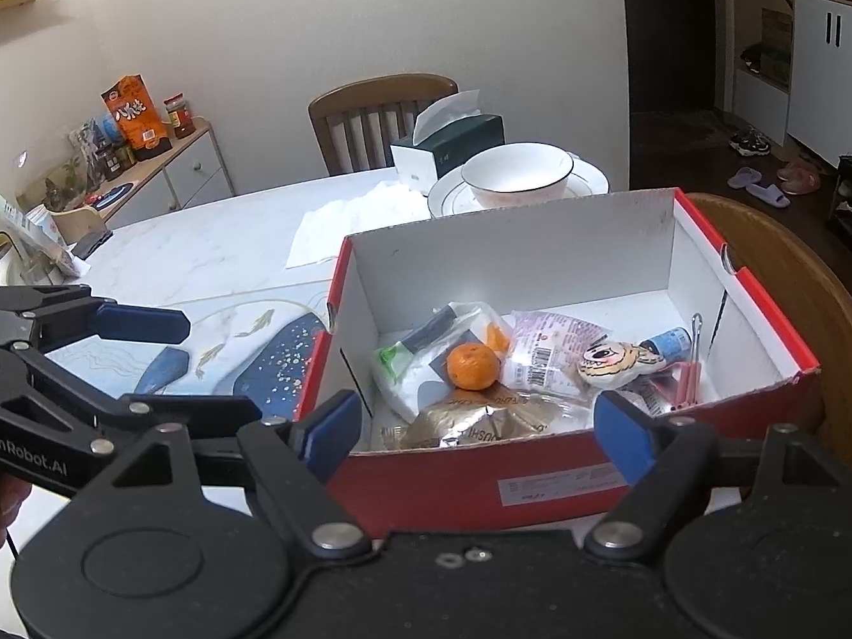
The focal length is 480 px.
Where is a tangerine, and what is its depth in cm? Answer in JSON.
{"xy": [472, 366], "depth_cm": 32.6}
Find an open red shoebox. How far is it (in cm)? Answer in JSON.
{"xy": [464, 477], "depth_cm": 22.5}
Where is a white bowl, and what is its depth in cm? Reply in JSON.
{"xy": [521, 173], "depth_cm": 51.4}
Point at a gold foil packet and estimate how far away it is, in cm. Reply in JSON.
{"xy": [483, 422], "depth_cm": 28.4}
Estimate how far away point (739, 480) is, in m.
0.082
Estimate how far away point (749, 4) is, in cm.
212.0
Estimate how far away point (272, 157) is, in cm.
137.6
